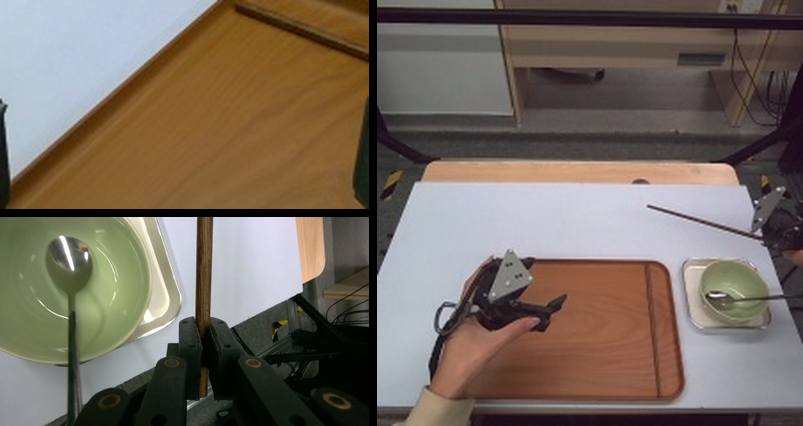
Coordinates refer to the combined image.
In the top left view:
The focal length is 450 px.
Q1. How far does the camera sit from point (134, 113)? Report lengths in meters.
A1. 0.266 m

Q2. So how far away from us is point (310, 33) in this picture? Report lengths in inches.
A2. 11.6 in

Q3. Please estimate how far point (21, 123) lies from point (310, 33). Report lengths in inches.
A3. 7.6 in

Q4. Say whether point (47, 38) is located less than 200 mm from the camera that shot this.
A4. no

